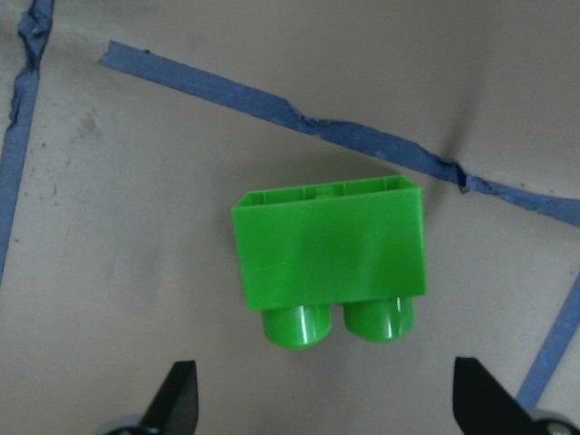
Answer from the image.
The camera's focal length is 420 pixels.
The depth of point (4, 394) is 7.7 in.
The vector from point (104, 357) to point (527, 178) has a length of 7.7 in.
From the viewpoint of this photo, point (527, 178) is 6.4 in away.
The actual distance between point (93, 224) and point (194, 193) is close to 1.8 in.
